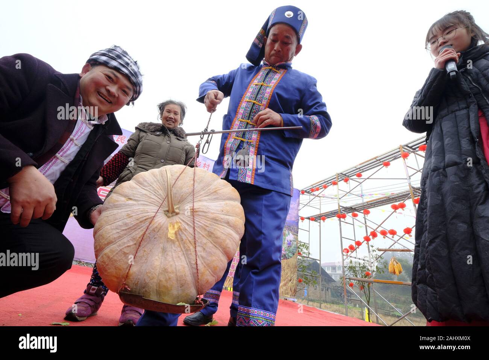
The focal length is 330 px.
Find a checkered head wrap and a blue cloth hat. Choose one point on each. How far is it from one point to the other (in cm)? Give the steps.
Checkered head wrap: at (120, 66), depth: about 130.1 cm
Blue cloth hat: at (274, 19), depth: about 162.6 cm
Gap across the image: about 72.1 cm
Depth gap = 162.6 - 130.1 = 32.5 cm
Distance = sqrt(gap across the image^2 + depth gap^2) = sqrt(72.1^2 + 32.5^2) = 79.1 cm
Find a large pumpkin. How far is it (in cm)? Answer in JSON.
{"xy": [168, 234], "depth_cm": 103.3}
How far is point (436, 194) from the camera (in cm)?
140.0
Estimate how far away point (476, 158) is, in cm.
135.4
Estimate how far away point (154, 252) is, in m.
1.009
